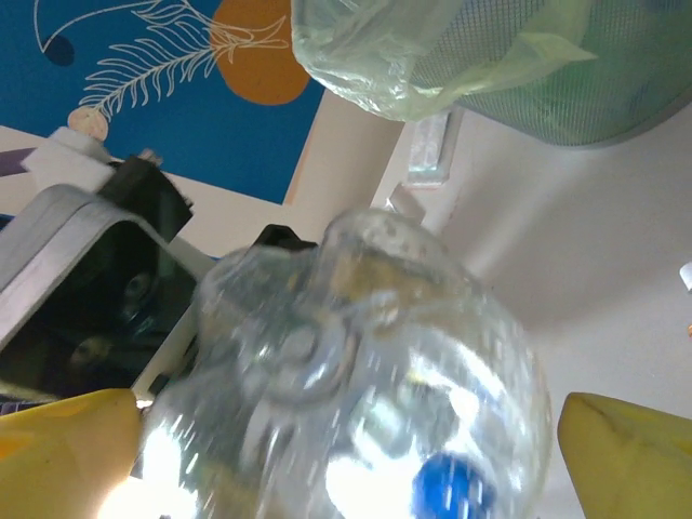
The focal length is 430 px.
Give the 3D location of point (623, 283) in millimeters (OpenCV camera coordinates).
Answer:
(239, 21, 359)

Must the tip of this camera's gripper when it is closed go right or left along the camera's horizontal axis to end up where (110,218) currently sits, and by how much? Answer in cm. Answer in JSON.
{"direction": "left", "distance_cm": 5.2}

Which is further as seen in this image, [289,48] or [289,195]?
[289,195]

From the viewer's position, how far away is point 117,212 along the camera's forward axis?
0.095 meters

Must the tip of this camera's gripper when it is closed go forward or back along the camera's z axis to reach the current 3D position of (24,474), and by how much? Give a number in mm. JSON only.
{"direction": "back", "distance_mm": 32}

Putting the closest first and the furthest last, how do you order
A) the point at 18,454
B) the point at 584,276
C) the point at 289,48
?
the point at 18,454 < the point at 584,276 < the point at 289,48

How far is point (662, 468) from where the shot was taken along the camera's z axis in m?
0.066

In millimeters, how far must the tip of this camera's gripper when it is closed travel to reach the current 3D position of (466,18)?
213

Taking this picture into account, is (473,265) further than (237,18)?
No

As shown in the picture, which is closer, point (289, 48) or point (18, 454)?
point (18, 454)

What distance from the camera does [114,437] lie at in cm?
8.4

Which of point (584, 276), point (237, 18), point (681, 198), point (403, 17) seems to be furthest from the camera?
point (237, 18)

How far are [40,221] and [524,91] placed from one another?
1.034 ft

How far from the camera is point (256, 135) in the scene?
2.207ft

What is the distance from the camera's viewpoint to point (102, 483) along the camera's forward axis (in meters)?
0.081

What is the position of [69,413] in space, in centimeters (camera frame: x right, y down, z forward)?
(-5.1, 2.9, 7.9)

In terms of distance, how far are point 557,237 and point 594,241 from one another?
38mm

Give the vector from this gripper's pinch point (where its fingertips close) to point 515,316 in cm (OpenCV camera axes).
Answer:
(17.8, 2.6, 35.0)

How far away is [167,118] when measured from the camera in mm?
613

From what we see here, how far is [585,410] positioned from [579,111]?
32.1 cm

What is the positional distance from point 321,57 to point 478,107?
143 mm

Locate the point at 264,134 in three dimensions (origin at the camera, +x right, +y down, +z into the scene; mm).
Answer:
(-127, -199, 676)

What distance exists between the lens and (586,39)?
264mm

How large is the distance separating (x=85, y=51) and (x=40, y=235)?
59.1 cm

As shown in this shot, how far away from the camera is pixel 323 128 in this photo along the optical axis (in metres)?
0.708

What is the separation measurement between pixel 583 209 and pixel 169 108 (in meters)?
0.549

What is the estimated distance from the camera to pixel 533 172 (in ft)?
1.510
